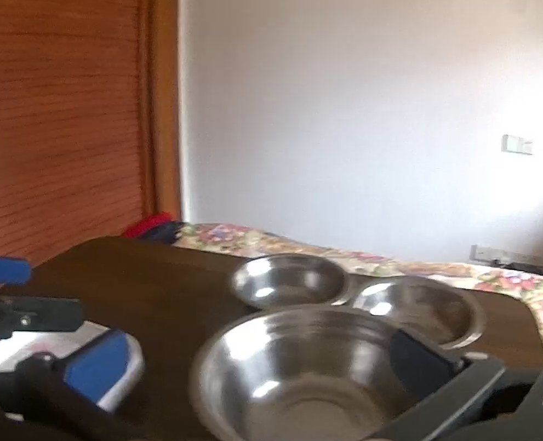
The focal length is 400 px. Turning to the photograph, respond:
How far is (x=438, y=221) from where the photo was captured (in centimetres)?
196.0

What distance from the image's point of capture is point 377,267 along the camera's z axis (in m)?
1.32

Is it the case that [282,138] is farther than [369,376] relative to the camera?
Yes

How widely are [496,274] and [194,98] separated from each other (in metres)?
1.90

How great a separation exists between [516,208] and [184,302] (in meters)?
1.89

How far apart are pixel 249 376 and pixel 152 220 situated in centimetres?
120.4

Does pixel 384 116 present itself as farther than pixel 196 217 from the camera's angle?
No

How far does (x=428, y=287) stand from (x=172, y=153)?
2.16 metres

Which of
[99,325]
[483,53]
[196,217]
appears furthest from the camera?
[196,217]

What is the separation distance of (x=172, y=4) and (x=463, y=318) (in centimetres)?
234.5

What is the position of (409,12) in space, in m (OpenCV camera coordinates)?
(0.682, -1.034, 1.719)

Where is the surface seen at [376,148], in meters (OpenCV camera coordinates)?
(0.534, -0.371, 1.992)

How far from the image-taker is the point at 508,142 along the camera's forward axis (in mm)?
1698

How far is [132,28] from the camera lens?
3.908ft

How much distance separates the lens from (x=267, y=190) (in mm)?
2313

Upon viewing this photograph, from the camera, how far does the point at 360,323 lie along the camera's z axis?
298mm

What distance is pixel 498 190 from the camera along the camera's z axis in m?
1.79

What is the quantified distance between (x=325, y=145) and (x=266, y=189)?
0.44m

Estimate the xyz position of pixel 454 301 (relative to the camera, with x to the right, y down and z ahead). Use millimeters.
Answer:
(179, 77, 359)

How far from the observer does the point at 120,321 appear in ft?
1.30

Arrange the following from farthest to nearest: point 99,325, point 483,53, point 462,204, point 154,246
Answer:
1. point 462,204
2. point 483,53
3. point 154,246
4. point 99,325

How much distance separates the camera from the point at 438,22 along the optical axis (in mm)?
1676
